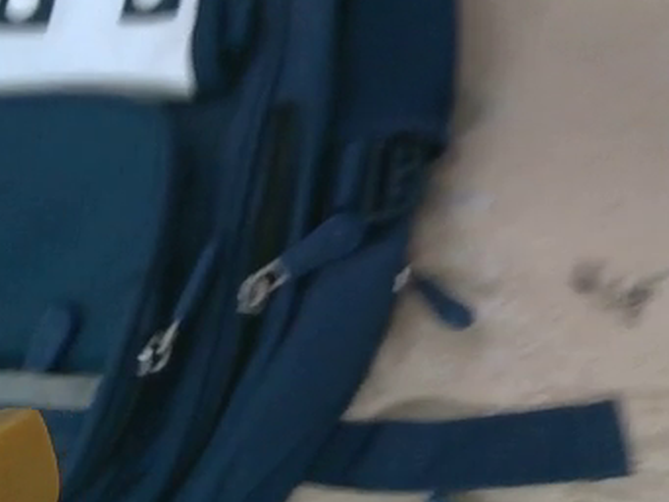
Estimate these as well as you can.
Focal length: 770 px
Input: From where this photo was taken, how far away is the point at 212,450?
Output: 24.7 centimetres.
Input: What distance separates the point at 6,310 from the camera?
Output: 26.6 centimetres.
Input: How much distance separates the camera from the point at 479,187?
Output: 29.2 centimetres.
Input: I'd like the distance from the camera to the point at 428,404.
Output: 27.4 centimetres.
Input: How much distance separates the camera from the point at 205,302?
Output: 25.7 centimetres.
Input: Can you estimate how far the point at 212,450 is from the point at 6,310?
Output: 8.2 centimetres.
